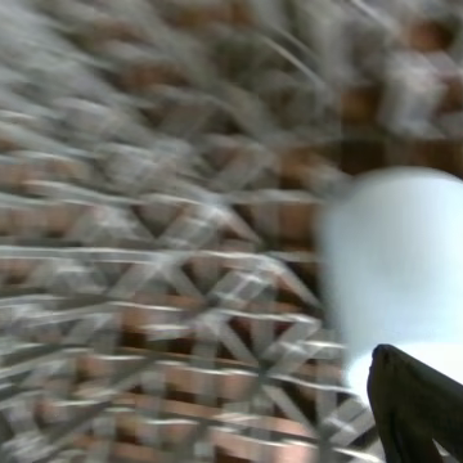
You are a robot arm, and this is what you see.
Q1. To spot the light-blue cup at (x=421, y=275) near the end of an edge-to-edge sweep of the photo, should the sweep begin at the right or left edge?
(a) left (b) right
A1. a

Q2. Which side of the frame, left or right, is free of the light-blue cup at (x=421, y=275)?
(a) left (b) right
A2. a

